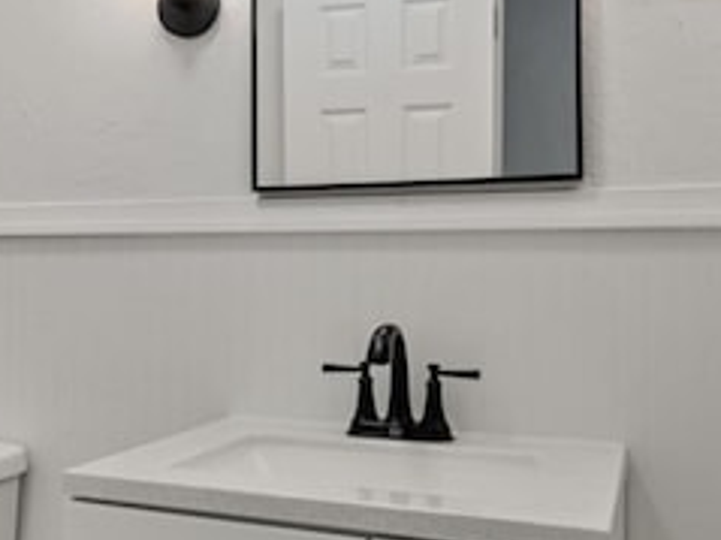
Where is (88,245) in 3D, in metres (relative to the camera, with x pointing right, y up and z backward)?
(-0.46, 0.04, -1.61)

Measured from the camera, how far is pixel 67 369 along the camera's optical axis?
1.62 m

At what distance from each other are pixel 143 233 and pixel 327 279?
0.32 meters

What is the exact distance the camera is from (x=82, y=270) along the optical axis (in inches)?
63.6

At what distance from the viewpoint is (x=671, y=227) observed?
1.38m

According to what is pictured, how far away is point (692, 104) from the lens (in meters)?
1.38

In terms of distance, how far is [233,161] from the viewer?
5.06ft

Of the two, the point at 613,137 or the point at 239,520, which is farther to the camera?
the point at 613,137

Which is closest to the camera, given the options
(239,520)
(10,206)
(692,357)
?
(239,520)

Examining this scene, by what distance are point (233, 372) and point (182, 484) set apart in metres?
0.47

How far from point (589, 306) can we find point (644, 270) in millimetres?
84

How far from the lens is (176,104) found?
1568 mm

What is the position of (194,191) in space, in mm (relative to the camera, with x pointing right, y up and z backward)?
(-272, 127, -1561)

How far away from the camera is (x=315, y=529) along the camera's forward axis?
1.03 metres

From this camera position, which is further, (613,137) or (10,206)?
(10,206)

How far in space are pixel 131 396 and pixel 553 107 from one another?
796 mm

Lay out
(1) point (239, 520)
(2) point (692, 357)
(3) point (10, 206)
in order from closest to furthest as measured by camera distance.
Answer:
(1) point (239, 520) → (2) point (692, 357) → (3) point (10, 206)

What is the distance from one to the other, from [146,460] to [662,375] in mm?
693

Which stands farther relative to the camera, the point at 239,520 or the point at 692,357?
the point at 692,357

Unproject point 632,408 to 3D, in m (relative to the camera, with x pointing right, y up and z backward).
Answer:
(0.35, -0.19, -1.40)

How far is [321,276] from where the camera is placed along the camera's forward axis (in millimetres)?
1505

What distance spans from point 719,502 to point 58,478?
39.6 inches

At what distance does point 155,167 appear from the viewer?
1.58 m
